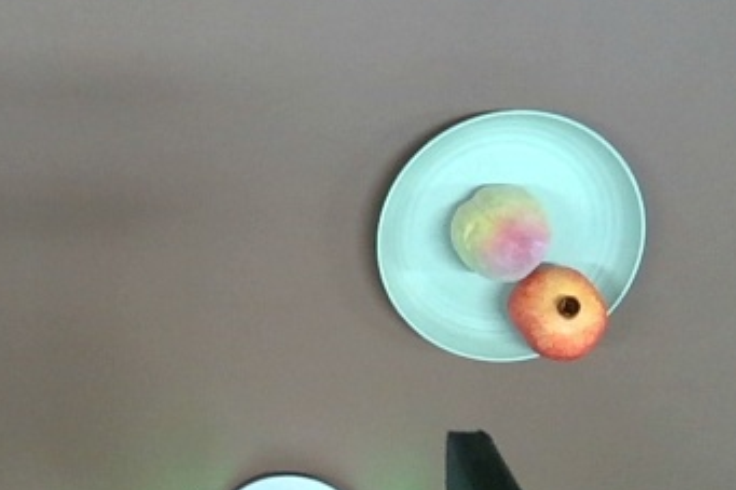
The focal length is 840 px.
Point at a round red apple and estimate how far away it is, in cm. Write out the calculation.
Pixel: (560, 314)
Opposite edges: (525, 277), (592, 345)
Apparent size = sqrt((592 - 525)**2 + (345 - 277)**2) = 95 px
Physical size ~ 7.2 cm
Distance = focal length * physical size / apparent size = 840 * 7.2 / 95 = 63.7 cm
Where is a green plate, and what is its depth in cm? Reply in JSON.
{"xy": [544, 152], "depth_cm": 70.0}
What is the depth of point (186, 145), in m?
0.71
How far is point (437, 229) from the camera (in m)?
0.72
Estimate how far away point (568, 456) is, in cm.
77.8
